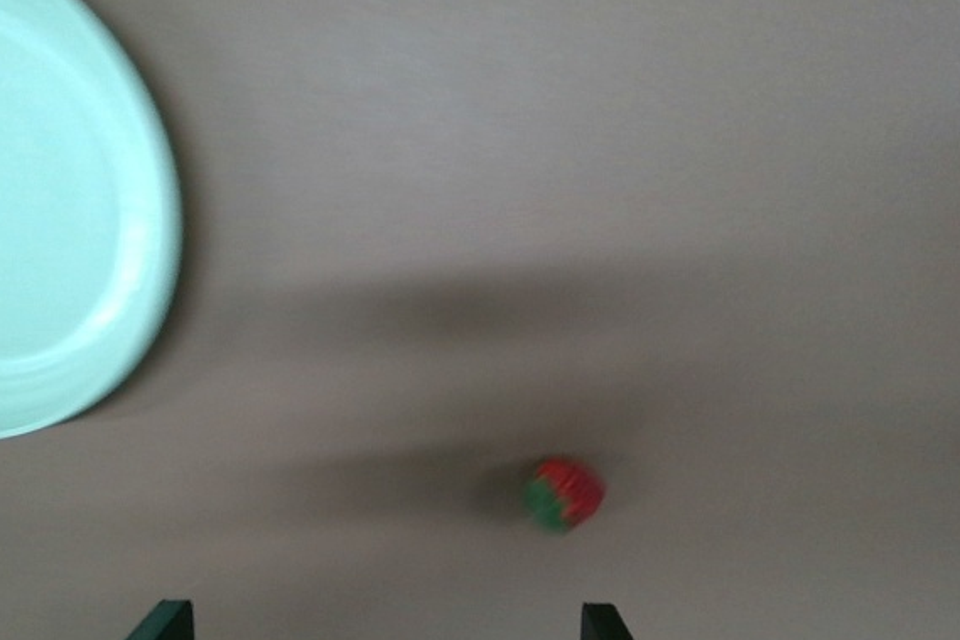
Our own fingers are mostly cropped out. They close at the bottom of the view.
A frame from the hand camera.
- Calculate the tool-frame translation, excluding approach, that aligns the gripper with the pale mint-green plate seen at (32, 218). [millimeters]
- The gripper should go 157mm left and 115mm up.
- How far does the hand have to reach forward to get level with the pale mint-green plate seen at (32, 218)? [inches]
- Roughly 5in ahead of the tips.
